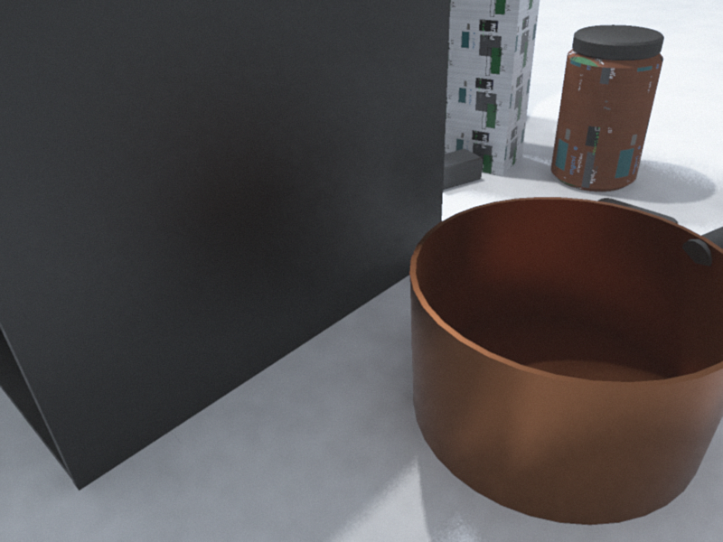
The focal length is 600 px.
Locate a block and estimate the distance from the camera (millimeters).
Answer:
(461, 168), 607 millimeters

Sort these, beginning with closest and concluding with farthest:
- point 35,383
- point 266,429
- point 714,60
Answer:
point 35,383 < point 266,429 < point 714,60

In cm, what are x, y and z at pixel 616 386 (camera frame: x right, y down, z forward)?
(10.2, 4.6, 24.2)

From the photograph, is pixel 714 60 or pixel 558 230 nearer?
pixel 558 230

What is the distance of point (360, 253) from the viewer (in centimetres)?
42.8

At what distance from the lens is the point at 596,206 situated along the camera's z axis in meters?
0.375

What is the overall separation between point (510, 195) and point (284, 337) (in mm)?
301

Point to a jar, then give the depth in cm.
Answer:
(606, 106), 54.3 cm

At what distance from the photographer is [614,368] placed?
38.1cm

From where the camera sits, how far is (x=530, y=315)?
428mm

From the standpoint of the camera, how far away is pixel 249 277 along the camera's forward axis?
35.9 centimetres

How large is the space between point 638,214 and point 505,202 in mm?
78

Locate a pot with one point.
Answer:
(573, 322)

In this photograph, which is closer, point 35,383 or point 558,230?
point 35,383

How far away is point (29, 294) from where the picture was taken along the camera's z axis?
266 mm

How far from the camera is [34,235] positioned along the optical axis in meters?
0.258

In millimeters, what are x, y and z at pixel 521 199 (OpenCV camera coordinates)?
(101, -45, 382)

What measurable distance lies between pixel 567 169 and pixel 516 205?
24.4cm

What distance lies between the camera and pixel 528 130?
739mm

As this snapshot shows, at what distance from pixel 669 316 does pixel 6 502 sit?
0.389 m
